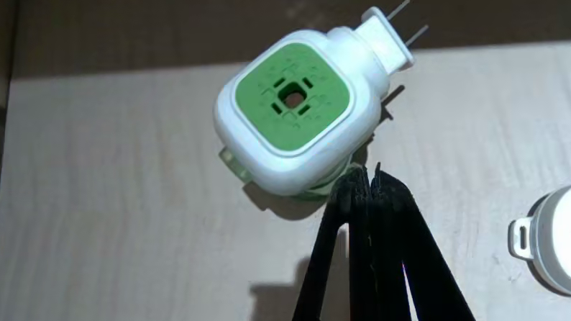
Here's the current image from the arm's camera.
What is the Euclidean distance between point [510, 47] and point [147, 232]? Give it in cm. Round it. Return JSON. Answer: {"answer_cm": 22}
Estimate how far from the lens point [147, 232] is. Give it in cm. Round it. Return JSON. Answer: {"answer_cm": 25}
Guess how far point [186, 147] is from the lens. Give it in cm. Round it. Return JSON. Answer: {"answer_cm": 26}
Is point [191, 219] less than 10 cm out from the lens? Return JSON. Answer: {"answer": false}
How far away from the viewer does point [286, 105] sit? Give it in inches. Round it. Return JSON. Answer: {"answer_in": 7}
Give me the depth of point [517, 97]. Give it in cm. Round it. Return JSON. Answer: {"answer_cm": 24}
